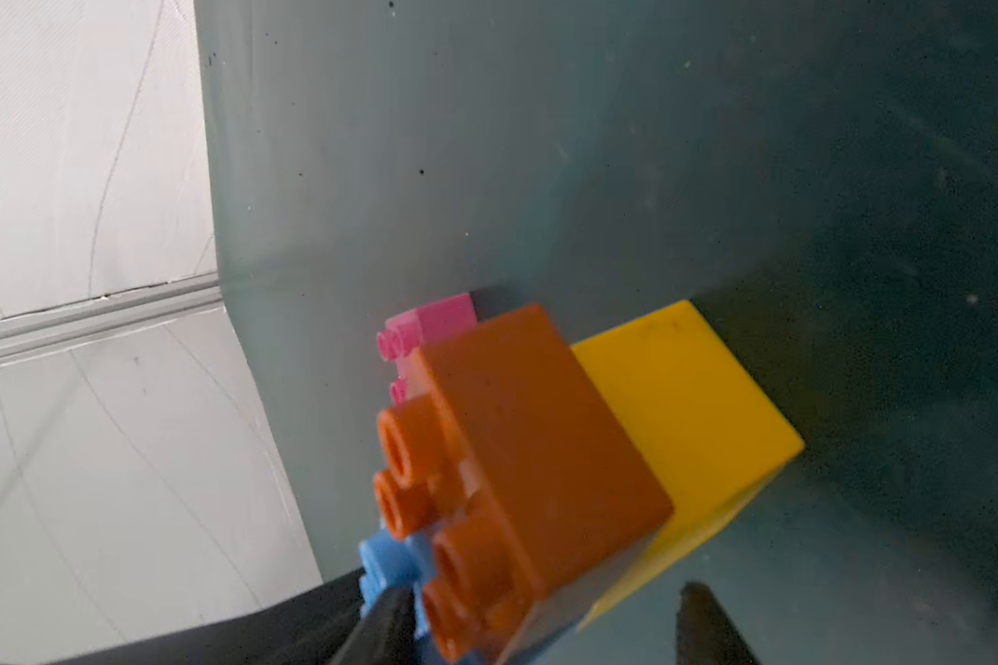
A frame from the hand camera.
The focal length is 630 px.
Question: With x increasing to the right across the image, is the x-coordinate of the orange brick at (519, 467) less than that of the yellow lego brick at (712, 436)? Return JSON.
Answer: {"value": "yes"}

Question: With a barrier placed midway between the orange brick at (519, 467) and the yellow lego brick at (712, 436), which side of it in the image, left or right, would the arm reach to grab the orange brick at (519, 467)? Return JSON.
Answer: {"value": "left"}

